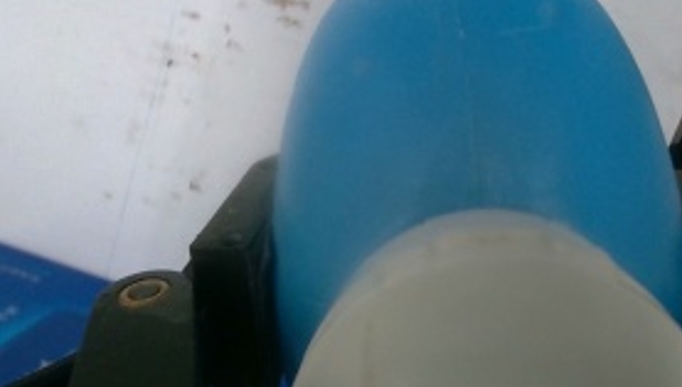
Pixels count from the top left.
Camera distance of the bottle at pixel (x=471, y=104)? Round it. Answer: About 7 cm.
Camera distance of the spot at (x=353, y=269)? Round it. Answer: About 7 cm.
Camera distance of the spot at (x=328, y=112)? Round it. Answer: About 8 cm.
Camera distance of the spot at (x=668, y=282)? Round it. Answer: About 7 cm.
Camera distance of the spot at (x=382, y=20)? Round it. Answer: About 8 cm.
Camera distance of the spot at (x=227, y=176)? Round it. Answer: About 34 cm.
